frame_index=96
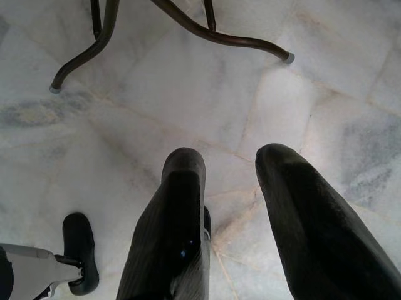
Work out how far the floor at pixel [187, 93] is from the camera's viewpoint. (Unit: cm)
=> Approx. 66.4 cm
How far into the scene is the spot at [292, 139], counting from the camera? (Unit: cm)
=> Approx. 64.0 cm
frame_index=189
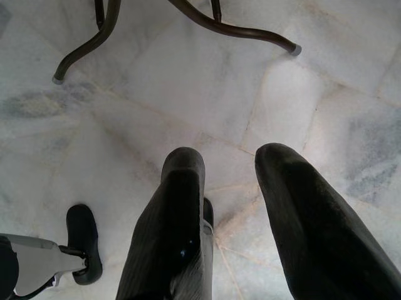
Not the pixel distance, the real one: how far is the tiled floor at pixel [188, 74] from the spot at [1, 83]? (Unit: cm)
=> Approx. 51.7 cm
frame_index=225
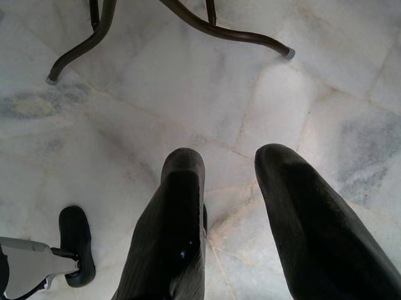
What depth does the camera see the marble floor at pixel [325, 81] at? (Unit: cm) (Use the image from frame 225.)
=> Approx. 65.0 cm
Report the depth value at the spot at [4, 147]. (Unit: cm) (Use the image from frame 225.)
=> Approx. 66.7 cm
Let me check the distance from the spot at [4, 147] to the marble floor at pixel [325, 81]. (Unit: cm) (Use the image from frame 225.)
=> Approx. 85.8 cm
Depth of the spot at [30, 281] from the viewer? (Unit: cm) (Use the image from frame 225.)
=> Approx. 41.0 cm
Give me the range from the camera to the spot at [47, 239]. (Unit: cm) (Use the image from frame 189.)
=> Approx. 64.4 cm
